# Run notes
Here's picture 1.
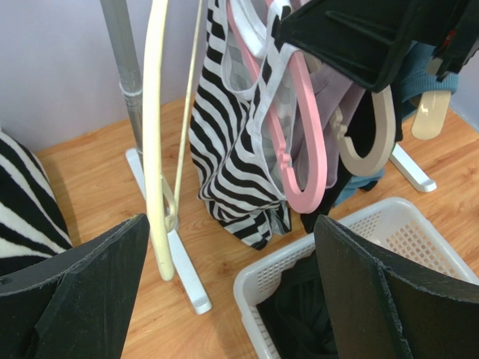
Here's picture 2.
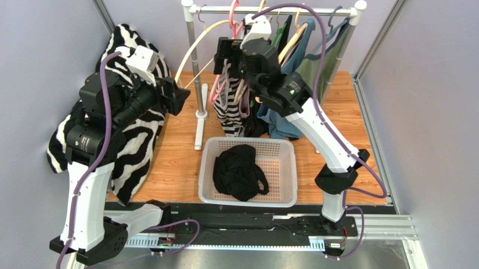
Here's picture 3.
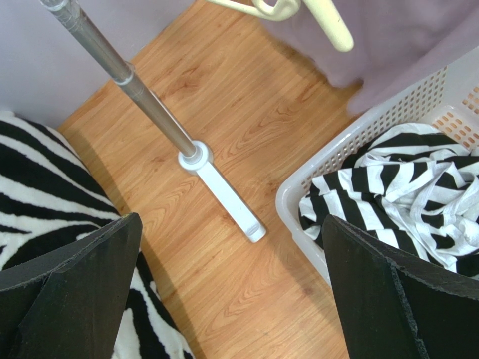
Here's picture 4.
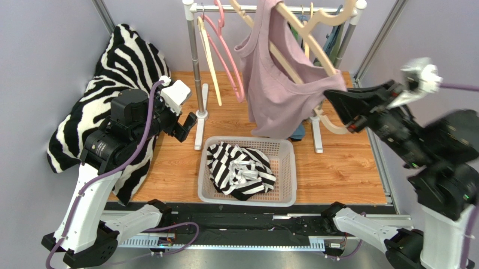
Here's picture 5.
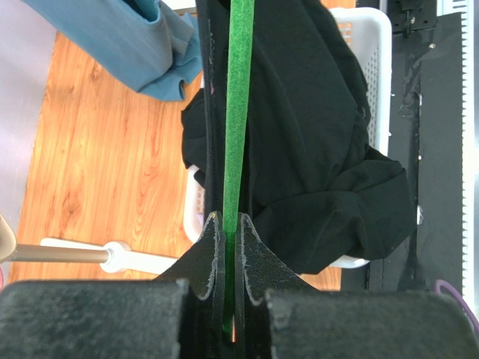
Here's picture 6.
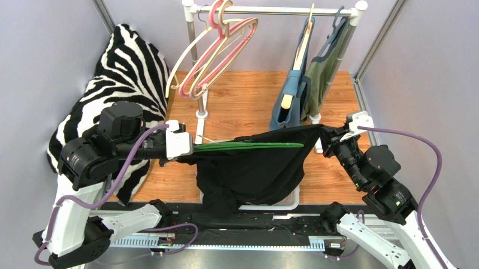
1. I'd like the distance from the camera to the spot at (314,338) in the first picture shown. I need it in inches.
It's about 19.0 inches away.
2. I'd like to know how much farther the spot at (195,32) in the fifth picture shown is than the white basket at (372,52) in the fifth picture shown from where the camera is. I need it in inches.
Around 6.7 inches deeper.
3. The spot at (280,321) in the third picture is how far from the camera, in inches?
Roughly 19.1 inches.
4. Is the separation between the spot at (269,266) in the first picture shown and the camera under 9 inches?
No.
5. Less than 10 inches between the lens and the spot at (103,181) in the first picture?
No.
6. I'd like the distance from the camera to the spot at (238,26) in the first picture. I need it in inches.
I'd estimate 15.0 inches.
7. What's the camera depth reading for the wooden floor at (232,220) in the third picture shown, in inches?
Estimated at 21.5 inches.
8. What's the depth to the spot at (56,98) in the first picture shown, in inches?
It's 25.3 inches away.
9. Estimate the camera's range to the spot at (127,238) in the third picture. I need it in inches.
Approximately 5.1 inches.
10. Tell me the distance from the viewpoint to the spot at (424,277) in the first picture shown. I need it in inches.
Roughly 3.2 inches.
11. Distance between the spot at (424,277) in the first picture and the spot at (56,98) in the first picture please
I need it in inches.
Just about 28.4 inches.
